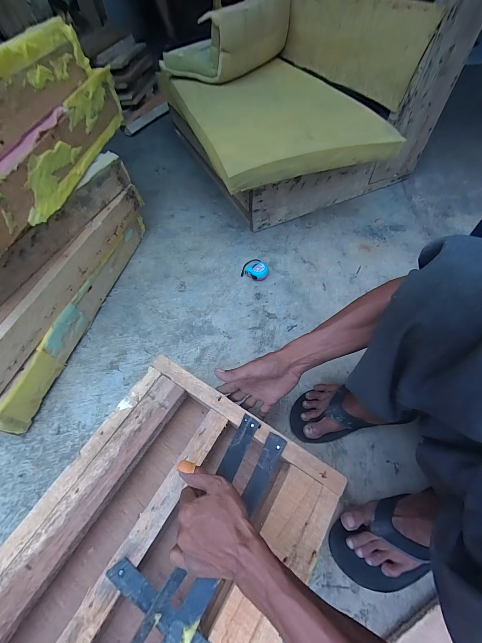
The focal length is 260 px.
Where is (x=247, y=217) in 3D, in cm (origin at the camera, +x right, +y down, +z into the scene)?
(2.3, -37.6, 94.9)

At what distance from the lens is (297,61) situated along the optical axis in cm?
106.2

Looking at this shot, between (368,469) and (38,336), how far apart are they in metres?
0.786

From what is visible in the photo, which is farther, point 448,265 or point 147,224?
point 147,224

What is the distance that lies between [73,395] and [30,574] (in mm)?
356

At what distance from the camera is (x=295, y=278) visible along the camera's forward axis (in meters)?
0.826

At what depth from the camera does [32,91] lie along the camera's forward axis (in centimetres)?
58.1

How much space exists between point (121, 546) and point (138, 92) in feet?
7.007

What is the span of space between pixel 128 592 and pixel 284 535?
0.754 feet

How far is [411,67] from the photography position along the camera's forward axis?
2.295ft

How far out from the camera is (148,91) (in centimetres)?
164.4

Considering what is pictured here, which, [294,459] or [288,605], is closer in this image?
[288,605]

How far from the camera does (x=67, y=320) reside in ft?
2.226

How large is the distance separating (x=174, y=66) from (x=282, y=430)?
1307 millimetres

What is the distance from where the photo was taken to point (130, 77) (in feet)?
4.993

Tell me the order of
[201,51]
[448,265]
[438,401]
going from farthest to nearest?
[201,51]
[438,401]
[448,265]

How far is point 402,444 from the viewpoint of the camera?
550mm

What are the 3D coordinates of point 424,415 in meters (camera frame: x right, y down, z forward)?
(0.257, 0.131, 0.366)

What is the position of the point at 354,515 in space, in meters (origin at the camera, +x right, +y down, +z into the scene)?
(0.200, 0.340, 0.460)

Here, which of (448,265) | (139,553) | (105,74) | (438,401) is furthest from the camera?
(105,74)

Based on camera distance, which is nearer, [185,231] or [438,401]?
[438,401]

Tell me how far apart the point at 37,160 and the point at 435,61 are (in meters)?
1.018

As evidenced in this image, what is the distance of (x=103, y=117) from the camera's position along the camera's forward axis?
0.756 metres
